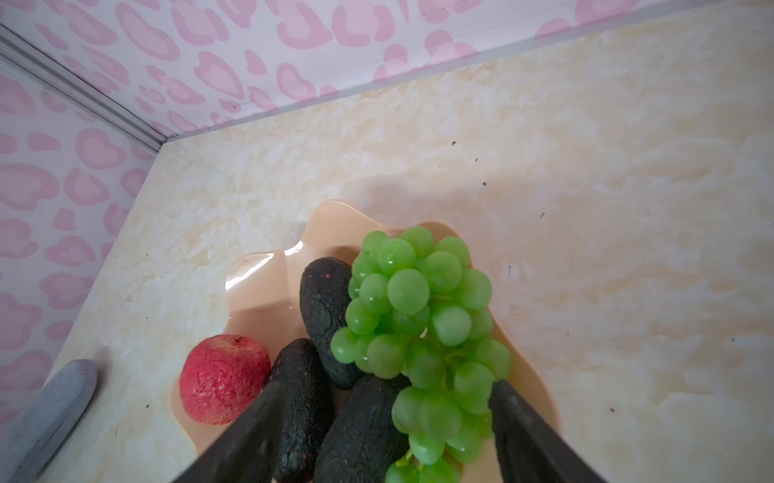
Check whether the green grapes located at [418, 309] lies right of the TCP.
yes

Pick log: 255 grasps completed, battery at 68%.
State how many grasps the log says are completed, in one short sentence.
The log says 255 grasps are completed.

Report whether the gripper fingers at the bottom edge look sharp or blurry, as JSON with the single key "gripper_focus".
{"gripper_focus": "blurry"}

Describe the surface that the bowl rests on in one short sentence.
The bowl rests on a cream-coloured surface with a faint marbled pattern and a few dark specks.

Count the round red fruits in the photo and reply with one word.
One

